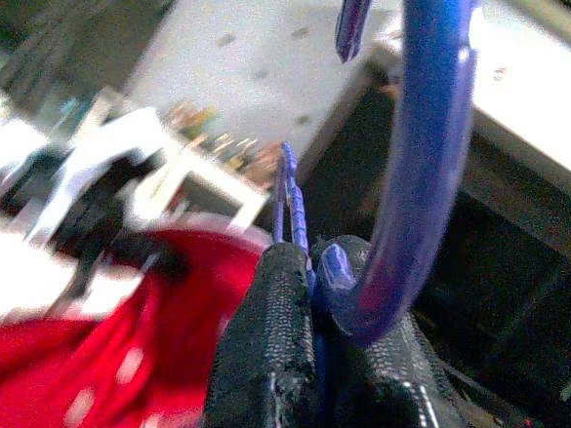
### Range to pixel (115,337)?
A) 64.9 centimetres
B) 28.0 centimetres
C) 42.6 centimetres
B)

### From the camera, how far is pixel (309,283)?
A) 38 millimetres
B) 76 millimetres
B)

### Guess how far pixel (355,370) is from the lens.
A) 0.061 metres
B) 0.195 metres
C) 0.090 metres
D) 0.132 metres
A)

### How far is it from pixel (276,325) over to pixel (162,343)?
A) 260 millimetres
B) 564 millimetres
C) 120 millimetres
A)

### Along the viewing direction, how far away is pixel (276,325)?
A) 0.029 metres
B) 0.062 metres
B)

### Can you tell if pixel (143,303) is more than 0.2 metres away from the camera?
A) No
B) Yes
B)

